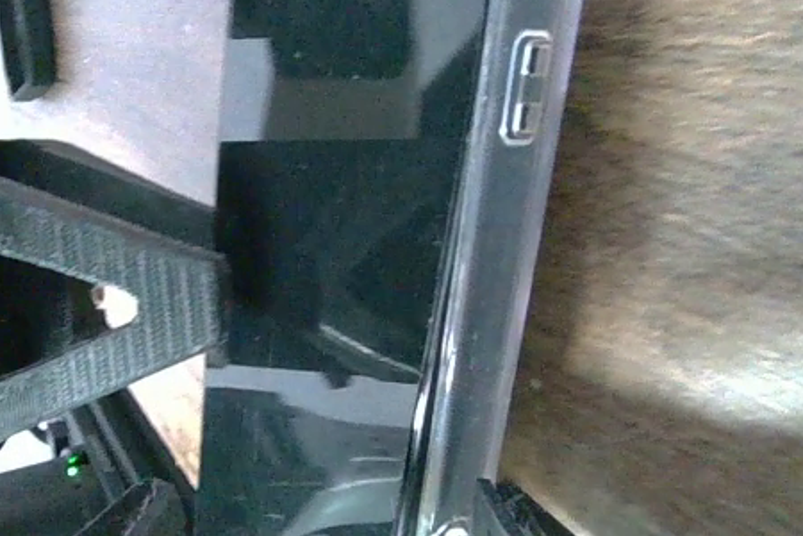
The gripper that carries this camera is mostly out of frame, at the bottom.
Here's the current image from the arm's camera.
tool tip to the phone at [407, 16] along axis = 1.9 cm
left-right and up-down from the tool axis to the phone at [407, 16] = 1.0 cm to the right / 6.4 cm up
